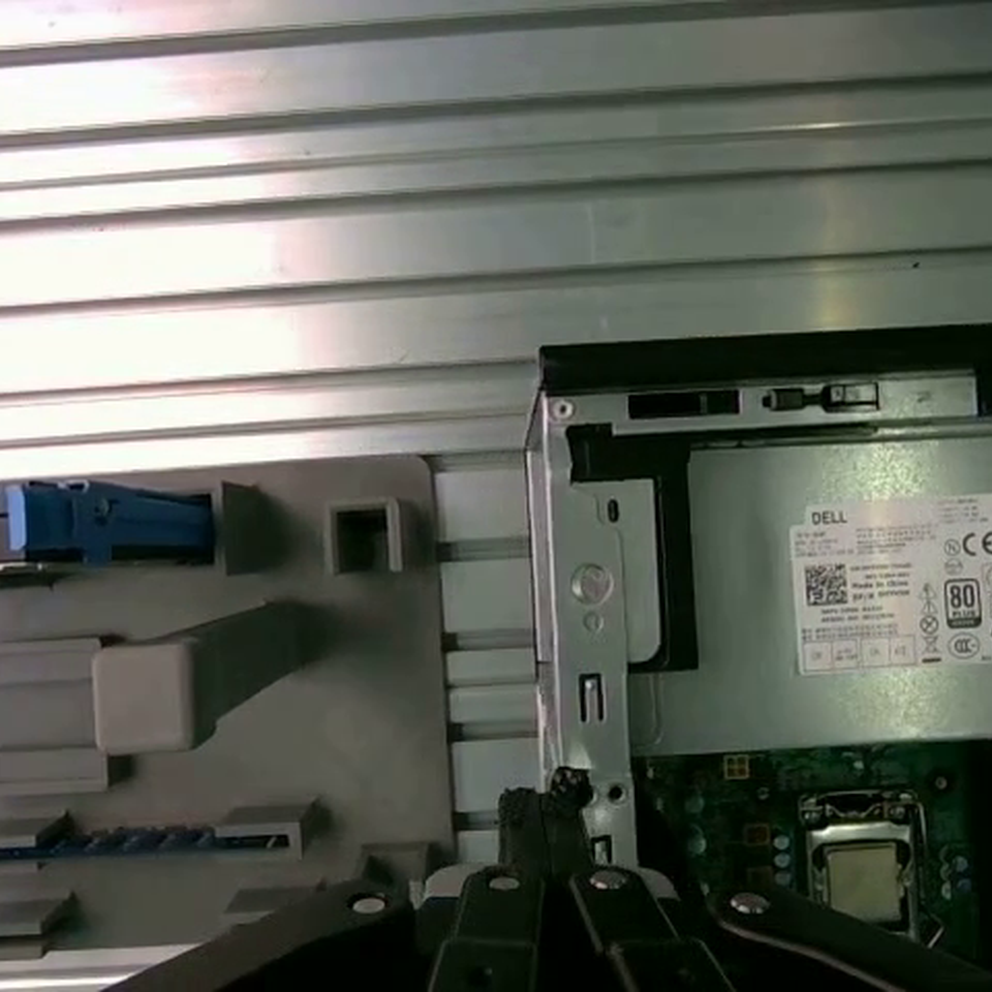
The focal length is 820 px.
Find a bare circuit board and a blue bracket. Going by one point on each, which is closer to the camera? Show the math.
Bare circuit board: at (751, 815), depth ≈ 33.9 cm
Blue bracket: at (63, 521), depth ≈ 21.4 cm
Depths: 21.4 < 33.9
Answer: blue bracket
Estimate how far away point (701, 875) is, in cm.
34.0
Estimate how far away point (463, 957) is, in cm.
9.0
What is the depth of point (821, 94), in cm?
36.5
